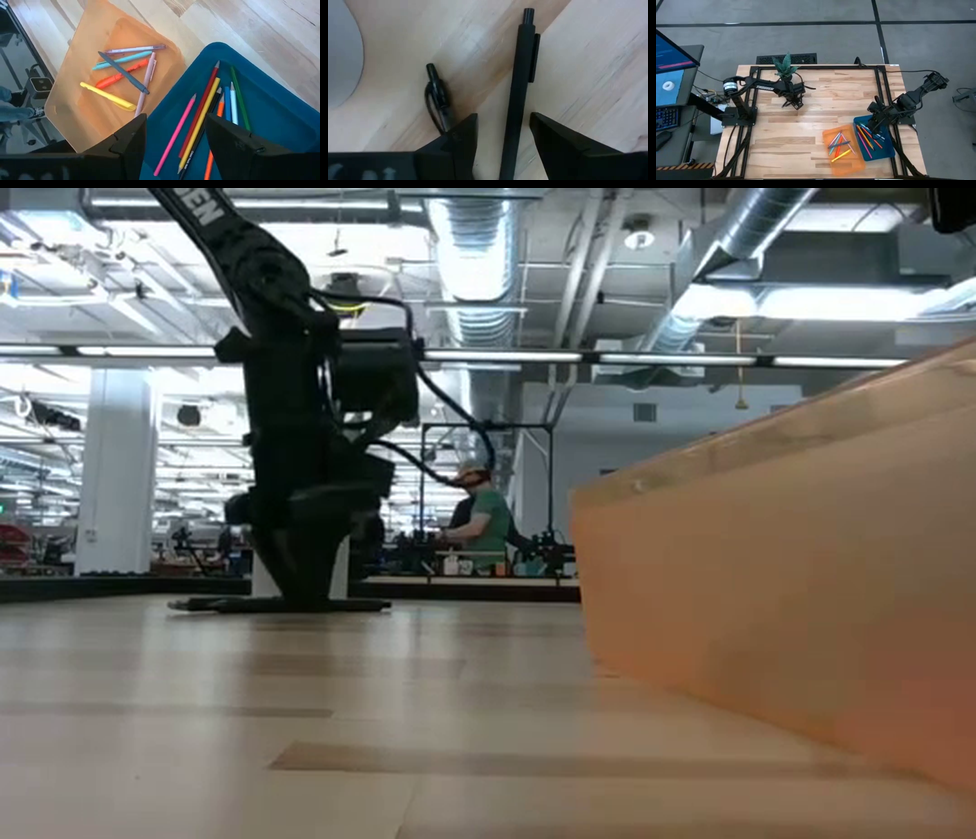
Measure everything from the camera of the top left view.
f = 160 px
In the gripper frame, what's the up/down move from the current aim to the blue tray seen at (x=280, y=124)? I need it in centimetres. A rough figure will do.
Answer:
down: 7
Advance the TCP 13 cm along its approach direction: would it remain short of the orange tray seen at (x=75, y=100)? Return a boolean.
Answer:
True
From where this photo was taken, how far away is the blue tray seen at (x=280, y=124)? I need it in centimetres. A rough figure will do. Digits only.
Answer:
22
